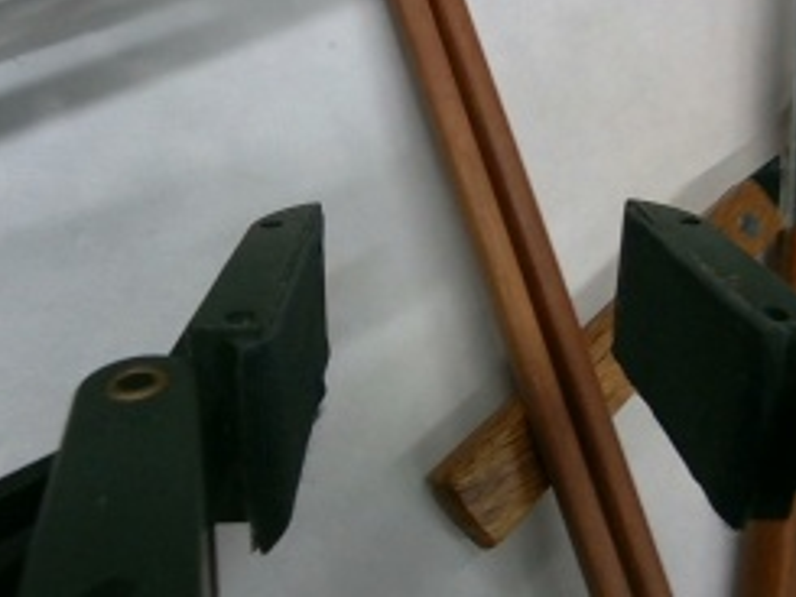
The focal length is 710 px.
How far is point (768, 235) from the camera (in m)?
0.156
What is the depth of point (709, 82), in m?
0.179
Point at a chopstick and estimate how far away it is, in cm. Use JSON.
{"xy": [618, 559], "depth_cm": 12.6}
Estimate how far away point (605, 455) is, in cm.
12.8
